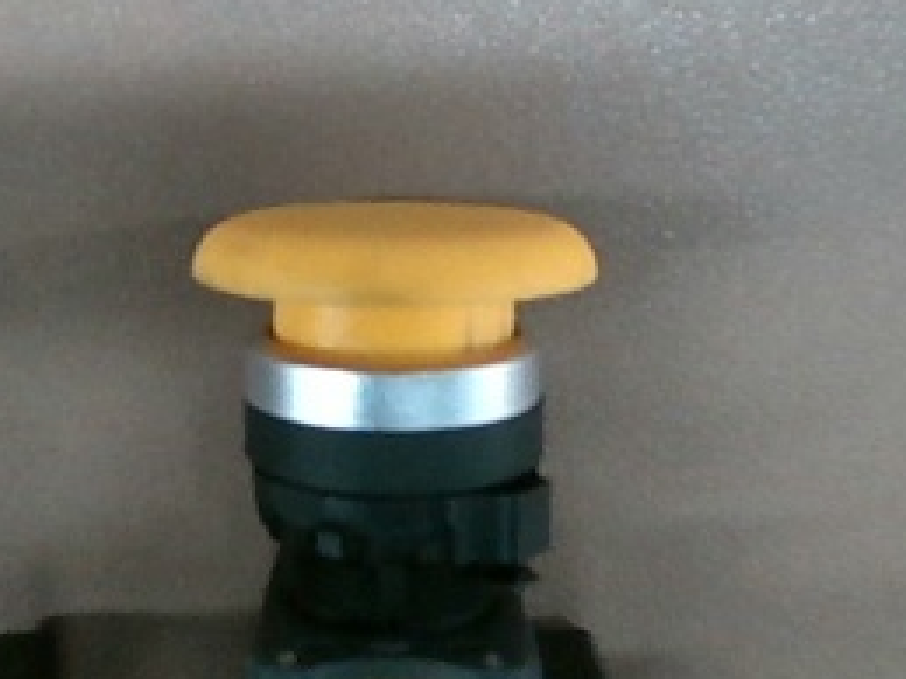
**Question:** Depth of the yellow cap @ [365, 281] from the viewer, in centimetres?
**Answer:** roughly 13.0 centimetres

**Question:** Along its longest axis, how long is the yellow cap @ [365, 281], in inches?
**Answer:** roughly 1.5 inches

